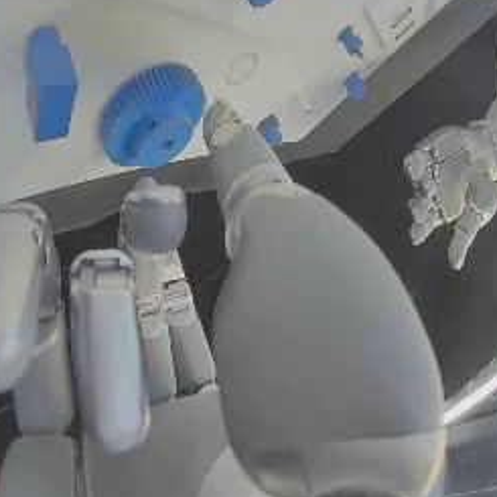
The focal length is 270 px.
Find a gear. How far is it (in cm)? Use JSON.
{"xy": [151, 120], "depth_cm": 12.3}
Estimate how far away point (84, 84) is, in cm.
10.1
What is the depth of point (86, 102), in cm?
11.0
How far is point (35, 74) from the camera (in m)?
0.062
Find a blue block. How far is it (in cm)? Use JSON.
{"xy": [51, 80], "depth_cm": 6.4}
